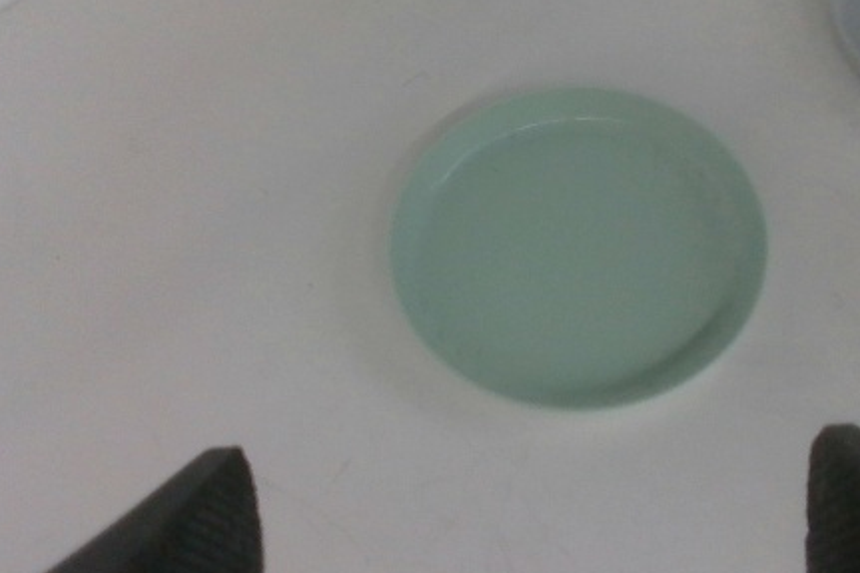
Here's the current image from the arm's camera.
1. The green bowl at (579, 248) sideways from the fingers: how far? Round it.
My estimate is 3 cm right.
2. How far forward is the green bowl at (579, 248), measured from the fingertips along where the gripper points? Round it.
I'd say 34 cm.
